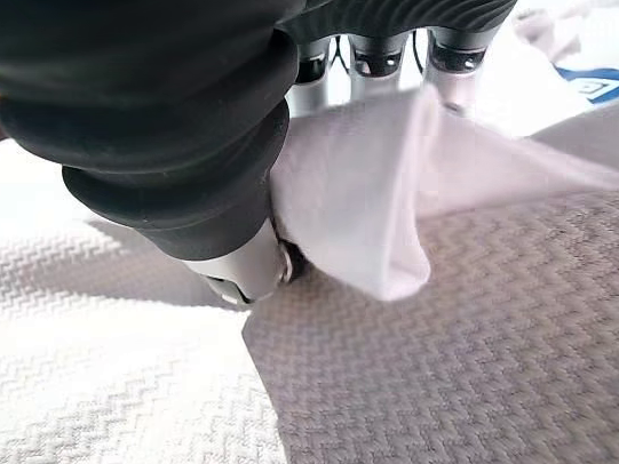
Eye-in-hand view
Q1. Point (x=584, y=241) — depth (centimetres)? A rough figure will do. Digits only.
A1. 7

Q2. So how far away from us is point (x=515, y=289) in this picture (centimetres)? A rough figure will do. Digits only.
A2. 7

Q3. distance from camera to point (x=455, y=229) (centimetres)? A rough figure will do. Digits only.
A3. 8

Q4. If you measured straight from point (x=455, y=229) to point (x=600, y=454) with a ruler, what would you get (centimetres)? A rough figure will do. Digits only.
A4. 5

Q5. Range to point (x=203, y=405) (centimetres)? A rough figure will do. Digits only.
A5. 8

Q6. Give me the depth of point (x=371, y=369). Answer in centimetres. A rough figure will do. Digits only.
A6. 8

Q7. Compute the depth of point (x=272, y=455) in camera coordinates. Answer in centimetres. A rough figure will do. Digits only.
A7. 7

